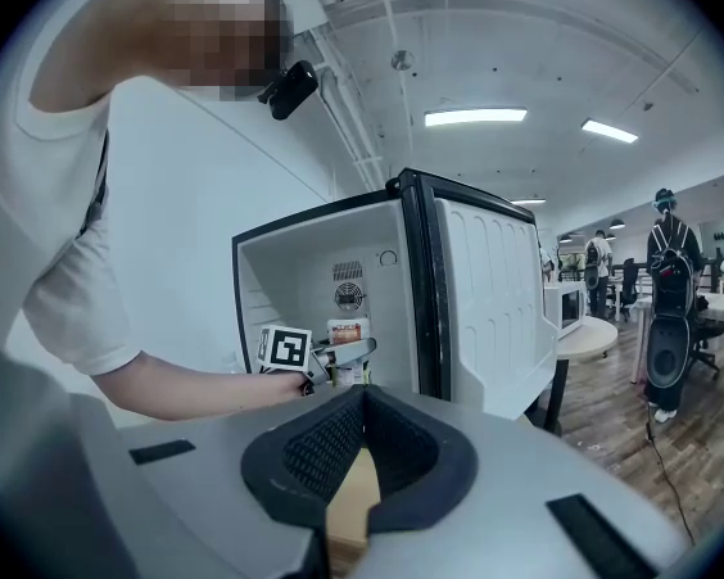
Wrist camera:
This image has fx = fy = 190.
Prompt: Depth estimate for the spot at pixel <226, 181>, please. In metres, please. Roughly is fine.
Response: 0.86 m.

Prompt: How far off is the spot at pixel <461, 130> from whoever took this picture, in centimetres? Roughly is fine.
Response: 253 cm.

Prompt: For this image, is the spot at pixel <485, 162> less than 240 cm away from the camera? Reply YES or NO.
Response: NO.

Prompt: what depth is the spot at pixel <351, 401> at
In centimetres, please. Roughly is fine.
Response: 9 cm.

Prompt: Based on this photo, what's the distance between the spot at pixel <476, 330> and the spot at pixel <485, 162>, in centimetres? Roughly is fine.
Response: 492 cm.

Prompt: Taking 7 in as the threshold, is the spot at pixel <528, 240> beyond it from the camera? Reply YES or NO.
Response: YES.

